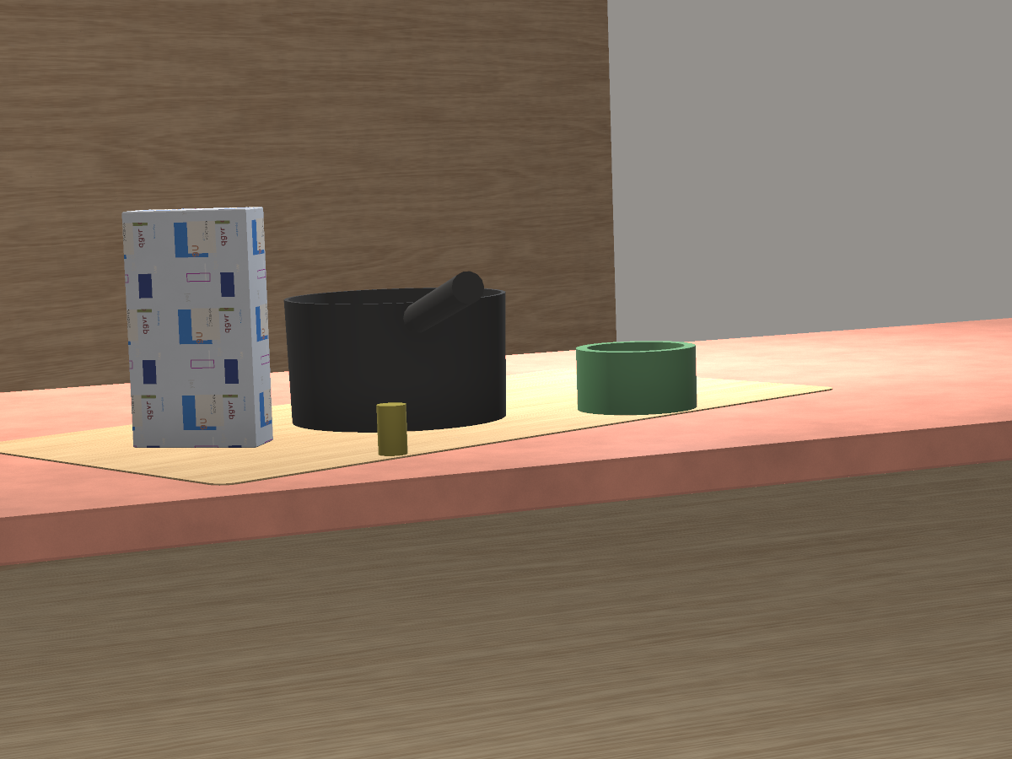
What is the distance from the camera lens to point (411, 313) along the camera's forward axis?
1624mm

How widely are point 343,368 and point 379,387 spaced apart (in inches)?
1.19

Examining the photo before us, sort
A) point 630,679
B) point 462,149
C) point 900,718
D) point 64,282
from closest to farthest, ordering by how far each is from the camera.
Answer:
point 900,718 < point 630,679 < point 64,282 < point 462,149

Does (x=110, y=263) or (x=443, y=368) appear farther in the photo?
(x=110, y=263)

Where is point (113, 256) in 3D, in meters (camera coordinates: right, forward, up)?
(-0.953, 5.492, 0.298)

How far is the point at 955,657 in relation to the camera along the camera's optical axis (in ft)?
13.488

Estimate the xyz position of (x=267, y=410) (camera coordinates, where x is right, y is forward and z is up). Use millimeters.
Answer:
(-171, 1626, -22)

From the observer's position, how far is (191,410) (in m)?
1.608

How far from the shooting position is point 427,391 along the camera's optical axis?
166.4cm

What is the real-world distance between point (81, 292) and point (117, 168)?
0.321 meters

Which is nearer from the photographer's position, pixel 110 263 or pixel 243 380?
pixel 243 380

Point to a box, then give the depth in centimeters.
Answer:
(197, 327), 160.0 centimeters

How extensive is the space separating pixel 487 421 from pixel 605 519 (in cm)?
402.9

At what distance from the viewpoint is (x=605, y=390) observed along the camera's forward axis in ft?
5.657

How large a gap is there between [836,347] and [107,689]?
7.265ft

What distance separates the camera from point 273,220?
19.404 ft

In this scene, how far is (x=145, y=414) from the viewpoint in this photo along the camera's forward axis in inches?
63.61

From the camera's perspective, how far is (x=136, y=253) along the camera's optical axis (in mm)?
1604
